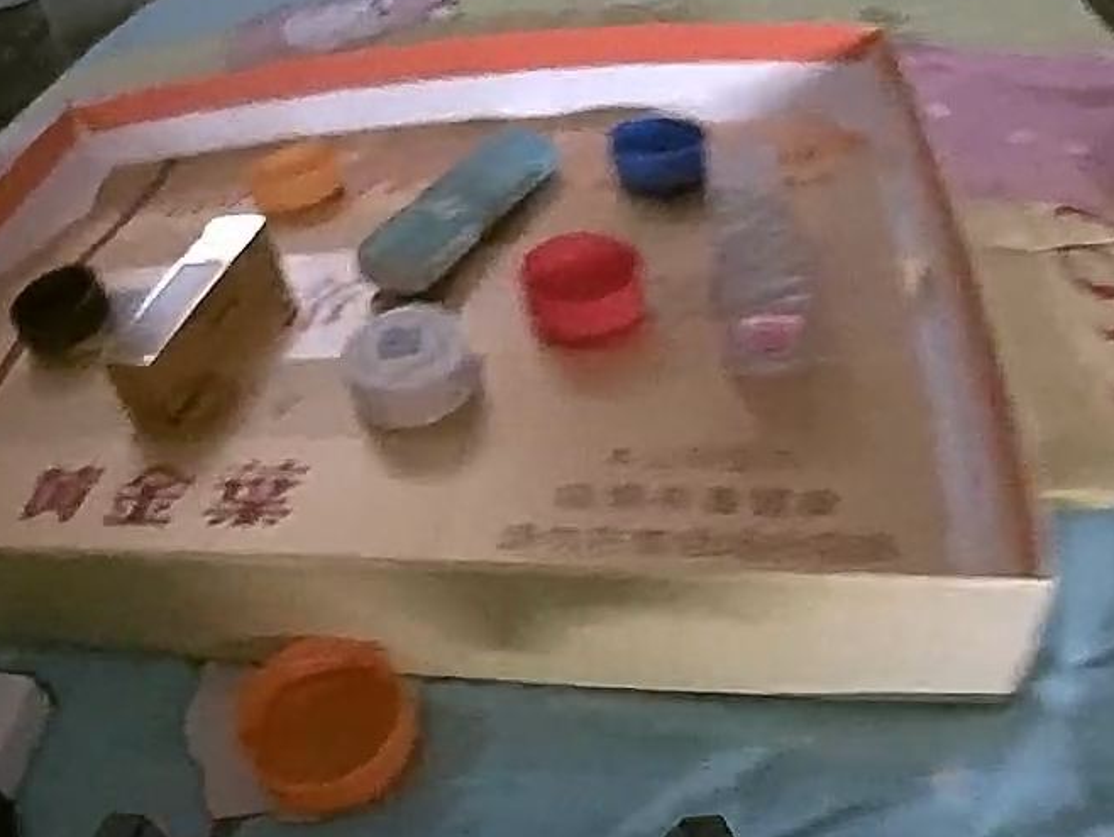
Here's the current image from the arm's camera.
> The gripper's maximum opening is 1 centimetre. Is the orange cap near (x=324, y=715) too wide to go between the fingers? Return JSON.
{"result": true}
> With an aperture of 2 centimetres, is the gripper too narrow for the small gold box near (x=210, y=317)? Return JSON.
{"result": true}
> To get to the orange cap near (x=324, y=715), which way along the depth axis does the small gold box near (x=210, y=317) move, closer to the camera or farther from it? Return JSON.
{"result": "closer"}
> If someone slid the small gold box near (x=210, y=317) over to the orange cap near (x=324, y=715), would it travel up or down in the frame? Return JSON.
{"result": "down"}
